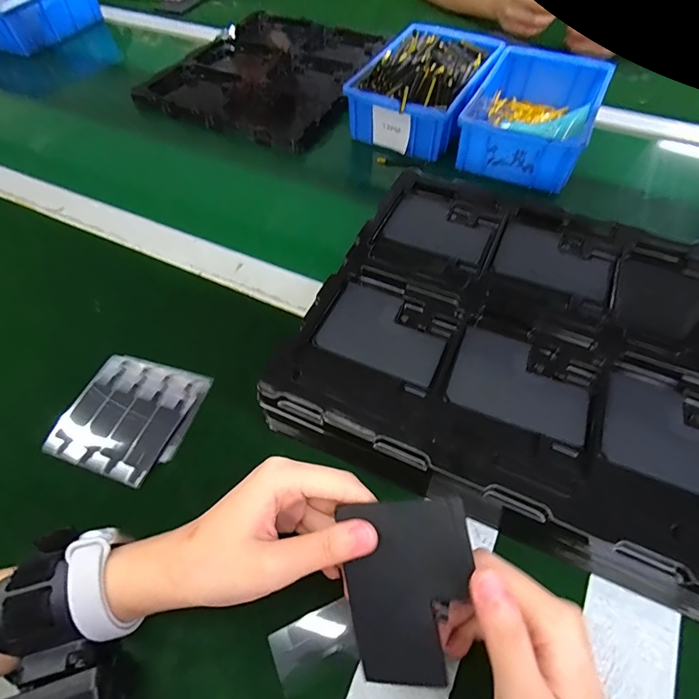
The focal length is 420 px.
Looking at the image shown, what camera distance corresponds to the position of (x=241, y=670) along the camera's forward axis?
239 millimetres

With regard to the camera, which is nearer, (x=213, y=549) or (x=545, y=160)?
(x=213, y=549)

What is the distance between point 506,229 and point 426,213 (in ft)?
0.24

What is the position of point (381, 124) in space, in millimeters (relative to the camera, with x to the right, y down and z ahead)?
(39, -278, 517)

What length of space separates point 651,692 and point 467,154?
489 millimetres

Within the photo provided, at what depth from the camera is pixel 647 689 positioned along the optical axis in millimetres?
232

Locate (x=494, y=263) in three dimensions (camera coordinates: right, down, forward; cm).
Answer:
(12.3, -7.3, 35.6)

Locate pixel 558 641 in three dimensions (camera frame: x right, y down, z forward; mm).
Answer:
(90, 125, 180)

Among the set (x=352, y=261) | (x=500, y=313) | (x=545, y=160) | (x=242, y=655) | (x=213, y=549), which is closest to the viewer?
(x=213, y=549)

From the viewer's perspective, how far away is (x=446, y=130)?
0.50 m

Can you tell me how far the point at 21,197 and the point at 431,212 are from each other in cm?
46.6

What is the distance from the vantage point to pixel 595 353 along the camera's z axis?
0.30m

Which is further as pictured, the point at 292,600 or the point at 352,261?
the point at 352,261

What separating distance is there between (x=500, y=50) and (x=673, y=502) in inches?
22.69

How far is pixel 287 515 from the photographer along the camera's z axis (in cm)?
24.6

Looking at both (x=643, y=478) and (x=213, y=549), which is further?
(x=643, y=478)

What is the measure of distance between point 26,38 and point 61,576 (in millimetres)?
942

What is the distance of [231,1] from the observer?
0.86m

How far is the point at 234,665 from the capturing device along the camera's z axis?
0.24 metres

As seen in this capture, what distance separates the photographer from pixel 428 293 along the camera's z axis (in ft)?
1.10

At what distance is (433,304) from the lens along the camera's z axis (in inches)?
13.02

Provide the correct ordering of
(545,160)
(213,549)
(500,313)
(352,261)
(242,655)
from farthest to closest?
(545,160)
(352,261)
(500,313)
(242,655)
(213,549)

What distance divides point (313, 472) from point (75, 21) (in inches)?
39.86
